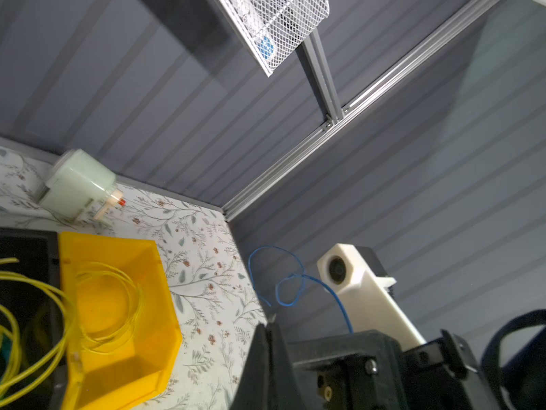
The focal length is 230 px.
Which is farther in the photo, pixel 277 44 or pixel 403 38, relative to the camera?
pixel 403 38

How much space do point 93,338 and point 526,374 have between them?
398 millimetres

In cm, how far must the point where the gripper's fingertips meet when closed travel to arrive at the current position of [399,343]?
9.8

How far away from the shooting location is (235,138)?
0.578 meters

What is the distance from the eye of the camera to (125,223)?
415 millimetres

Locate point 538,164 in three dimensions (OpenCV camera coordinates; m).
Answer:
(0.548, -0.078, 0.490)

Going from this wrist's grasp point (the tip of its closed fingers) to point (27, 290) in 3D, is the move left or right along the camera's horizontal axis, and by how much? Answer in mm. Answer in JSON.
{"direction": "left", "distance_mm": 234}

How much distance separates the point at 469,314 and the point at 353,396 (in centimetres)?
53.3

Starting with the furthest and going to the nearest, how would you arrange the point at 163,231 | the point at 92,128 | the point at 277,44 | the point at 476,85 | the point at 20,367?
1. the point at 476,85
2. the point at 163,231
3. the point at 92,128
4. the point at 277,44
5. the point at 20,367

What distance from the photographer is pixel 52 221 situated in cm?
31.7

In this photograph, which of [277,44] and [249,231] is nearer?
[277,44]

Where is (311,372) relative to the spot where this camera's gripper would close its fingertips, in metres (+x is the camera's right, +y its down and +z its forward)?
(0.025, 0.037, 0.035)

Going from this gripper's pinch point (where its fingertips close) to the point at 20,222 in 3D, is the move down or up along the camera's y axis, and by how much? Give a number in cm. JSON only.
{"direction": "up", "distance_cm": 3.0}

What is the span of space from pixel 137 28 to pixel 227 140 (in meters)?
0.275

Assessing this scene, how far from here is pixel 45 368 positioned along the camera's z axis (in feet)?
0.594

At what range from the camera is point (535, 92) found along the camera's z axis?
0.514 meters

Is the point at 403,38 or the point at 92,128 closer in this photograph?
the point at 92,128

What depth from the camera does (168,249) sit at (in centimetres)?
46.9

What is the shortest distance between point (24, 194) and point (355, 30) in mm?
639

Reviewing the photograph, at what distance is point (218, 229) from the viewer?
67.3 cm

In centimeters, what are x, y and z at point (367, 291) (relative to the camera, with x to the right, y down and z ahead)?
(7.1, 6.1, 17.5)

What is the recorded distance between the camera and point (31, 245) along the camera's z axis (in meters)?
0.221

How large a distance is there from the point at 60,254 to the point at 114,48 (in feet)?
0.903

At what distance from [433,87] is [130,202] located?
76.7 cm

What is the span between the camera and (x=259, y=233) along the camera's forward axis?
757mm

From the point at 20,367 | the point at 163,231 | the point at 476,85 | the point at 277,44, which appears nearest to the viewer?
the point at 20,367

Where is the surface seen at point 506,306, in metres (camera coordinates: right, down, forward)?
(0.465, 0.189, 0.470)
